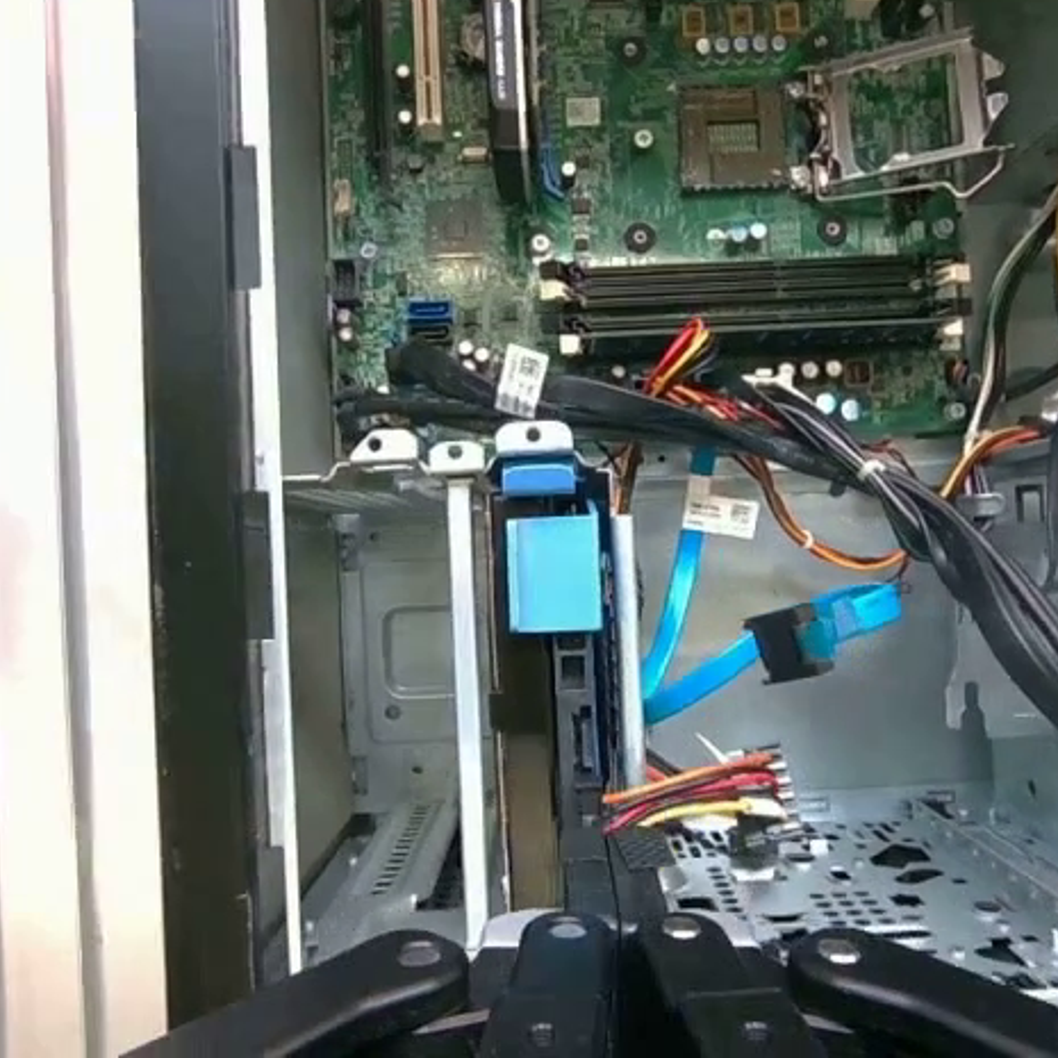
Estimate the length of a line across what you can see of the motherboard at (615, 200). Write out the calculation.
Real size ≈ 24.3 cm
Endpoints: (331, 200), (954, 200)
Size in the image = 954 − 331 = 623 px
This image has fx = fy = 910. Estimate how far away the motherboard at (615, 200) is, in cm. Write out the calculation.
Depth = focal length × real size ÷ size in the image = 910 × 24.3 ÷ 623 = 35.5 cm
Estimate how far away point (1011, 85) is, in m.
0.321
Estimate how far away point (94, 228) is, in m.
0.370
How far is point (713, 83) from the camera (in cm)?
35.3
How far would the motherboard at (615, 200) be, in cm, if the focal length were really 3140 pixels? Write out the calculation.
Depth = focal length × real size ÷ size in the image = 3140 × 24.3 ÷ 623 = 122.5 cm
